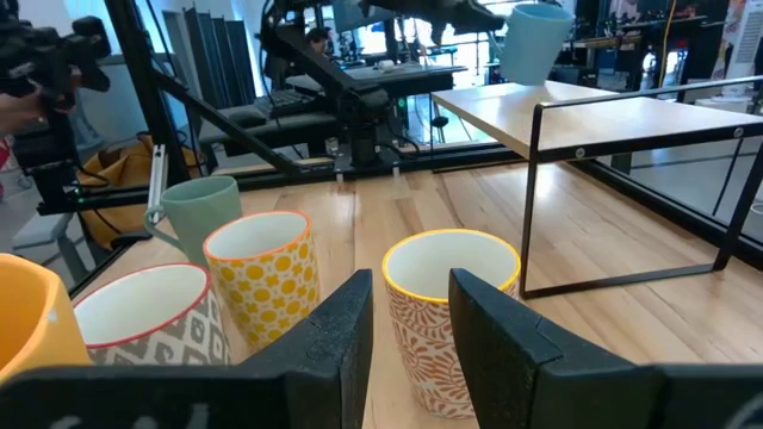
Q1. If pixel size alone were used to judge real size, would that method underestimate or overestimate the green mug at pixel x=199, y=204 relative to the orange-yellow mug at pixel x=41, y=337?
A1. underestimate

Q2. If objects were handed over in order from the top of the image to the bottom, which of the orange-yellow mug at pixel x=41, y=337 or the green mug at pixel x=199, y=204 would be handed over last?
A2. the orange-yellow mug

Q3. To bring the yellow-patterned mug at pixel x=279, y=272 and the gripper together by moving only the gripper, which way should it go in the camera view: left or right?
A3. left

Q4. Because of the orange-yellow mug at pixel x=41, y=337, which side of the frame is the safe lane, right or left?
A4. right

